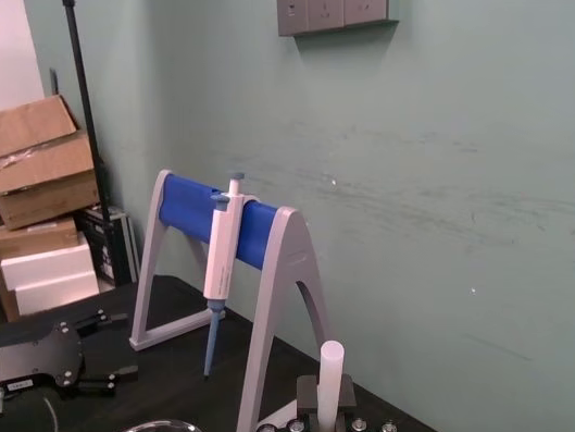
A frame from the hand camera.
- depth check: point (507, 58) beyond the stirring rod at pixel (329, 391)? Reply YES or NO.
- YES.
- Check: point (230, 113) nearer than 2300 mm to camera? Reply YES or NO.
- YES.
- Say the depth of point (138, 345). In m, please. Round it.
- About 0.66 m.
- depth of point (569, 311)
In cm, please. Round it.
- 60 cm or so.
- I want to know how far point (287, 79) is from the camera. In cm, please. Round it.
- It's roughly 93 cm from the lens.
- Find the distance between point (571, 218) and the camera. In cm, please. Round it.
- Maybe 57 cm.
